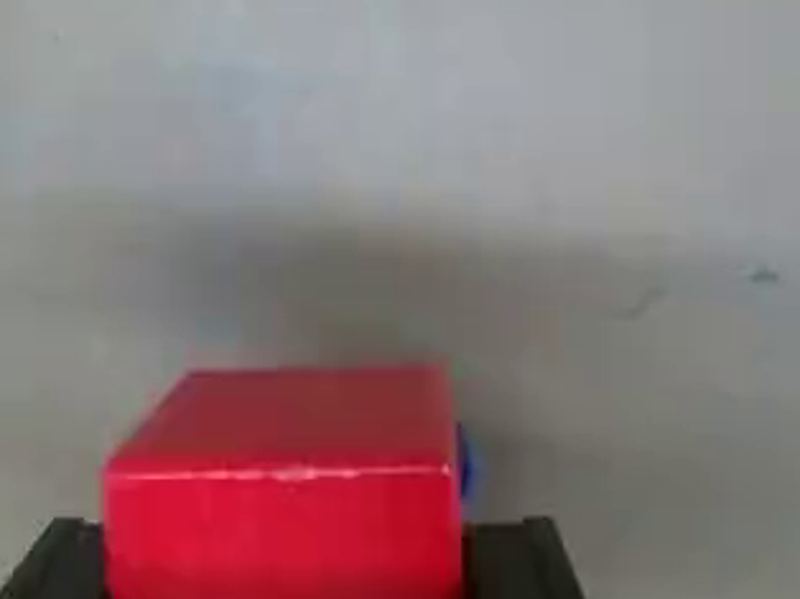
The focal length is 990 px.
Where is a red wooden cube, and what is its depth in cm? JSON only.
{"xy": [286, 567], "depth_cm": 12.7}
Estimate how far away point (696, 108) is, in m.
0.259
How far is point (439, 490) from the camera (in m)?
0.126
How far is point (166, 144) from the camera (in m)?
0.263
